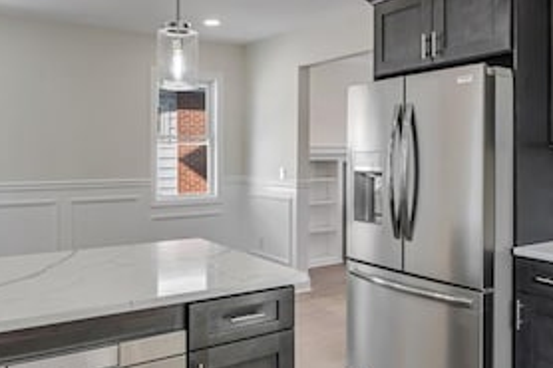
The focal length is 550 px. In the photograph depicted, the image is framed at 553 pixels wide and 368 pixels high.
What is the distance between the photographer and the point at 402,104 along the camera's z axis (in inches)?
122

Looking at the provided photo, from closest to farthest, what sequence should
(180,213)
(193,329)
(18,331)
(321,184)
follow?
1. (18,331)
2. (193,329)
3. (180,213)
4. (321,184)

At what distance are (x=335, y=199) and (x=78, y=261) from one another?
205 inches

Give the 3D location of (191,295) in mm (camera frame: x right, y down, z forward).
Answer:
(-296, 381, 1884)

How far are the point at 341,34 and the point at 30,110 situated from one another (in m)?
3.01

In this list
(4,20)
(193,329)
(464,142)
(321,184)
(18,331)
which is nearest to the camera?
(18,331)

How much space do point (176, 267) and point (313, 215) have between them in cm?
492

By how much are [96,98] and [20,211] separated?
4.36 feet

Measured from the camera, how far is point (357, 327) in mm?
3500

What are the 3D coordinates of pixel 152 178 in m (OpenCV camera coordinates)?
(-1.34, -0.07, 5.79)

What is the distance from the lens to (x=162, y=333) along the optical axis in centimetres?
187

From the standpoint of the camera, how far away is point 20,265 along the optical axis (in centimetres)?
221

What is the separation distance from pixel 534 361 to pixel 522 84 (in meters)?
1.38

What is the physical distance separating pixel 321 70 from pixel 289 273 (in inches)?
206

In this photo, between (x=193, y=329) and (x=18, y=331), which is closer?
(x=18, y=331)

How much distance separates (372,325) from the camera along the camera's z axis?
3361 mm

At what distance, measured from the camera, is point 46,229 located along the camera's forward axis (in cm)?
521

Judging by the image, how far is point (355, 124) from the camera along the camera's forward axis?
11.4ft

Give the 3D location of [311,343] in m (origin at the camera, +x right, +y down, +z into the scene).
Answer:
(0.25, 1.21, 4.24)

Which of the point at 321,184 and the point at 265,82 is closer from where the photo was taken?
the point at 265,82

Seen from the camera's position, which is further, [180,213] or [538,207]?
[180,213]

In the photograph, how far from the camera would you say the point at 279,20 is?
5.20 m

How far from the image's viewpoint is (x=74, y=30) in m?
5.27
